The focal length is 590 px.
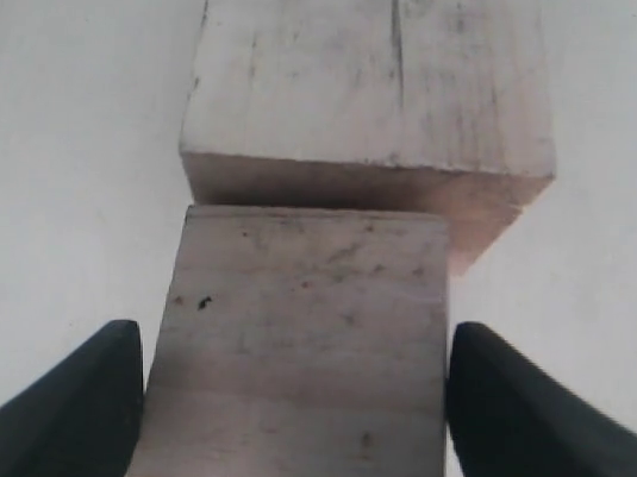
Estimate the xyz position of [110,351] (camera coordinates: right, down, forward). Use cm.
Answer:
(-3.6, 1.9, 10.1)

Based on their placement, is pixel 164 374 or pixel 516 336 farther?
pixel 516 336

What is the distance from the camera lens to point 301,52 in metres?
0.126

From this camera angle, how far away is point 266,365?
118mm

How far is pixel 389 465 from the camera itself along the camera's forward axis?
11.0 cm

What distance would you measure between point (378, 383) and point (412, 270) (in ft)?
0.076

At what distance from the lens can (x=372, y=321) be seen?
11.8 cm

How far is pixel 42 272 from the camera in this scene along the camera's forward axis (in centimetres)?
18.9

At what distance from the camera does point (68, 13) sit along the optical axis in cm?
22.8

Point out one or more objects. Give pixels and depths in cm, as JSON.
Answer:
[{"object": "largest cube", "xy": [373, 52], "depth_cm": 12.7}]

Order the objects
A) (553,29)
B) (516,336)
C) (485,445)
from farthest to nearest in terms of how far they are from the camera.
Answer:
(553,29)
(516,336)
(485,445)

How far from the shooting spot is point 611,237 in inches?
8.06

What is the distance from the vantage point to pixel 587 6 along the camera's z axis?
0.238 meters

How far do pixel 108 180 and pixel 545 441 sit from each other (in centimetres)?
16.4

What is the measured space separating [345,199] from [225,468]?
0.197 ft

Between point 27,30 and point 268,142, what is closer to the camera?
point 268,142

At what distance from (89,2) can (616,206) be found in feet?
0.701

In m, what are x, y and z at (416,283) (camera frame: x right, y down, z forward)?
(0.019, 0.009, 0.119)
